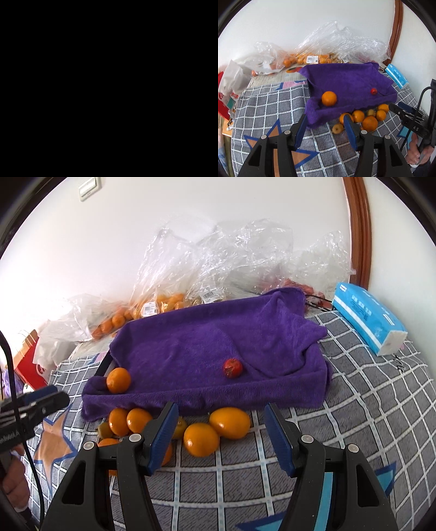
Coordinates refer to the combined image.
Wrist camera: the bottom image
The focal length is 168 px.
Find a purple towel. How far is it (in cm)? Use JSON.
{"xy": [207, 351], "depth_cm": 25.5}
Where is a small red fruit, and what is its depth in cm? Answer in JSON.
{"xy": [232, 368], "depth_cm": 20.2}
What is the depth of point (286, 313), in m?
0.249
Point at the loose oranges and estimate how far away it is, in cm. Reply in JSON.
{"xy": [201, 439], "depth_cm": 14.0}
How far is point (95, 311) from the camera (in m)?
0.322
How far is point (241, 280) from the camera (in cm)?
31.1
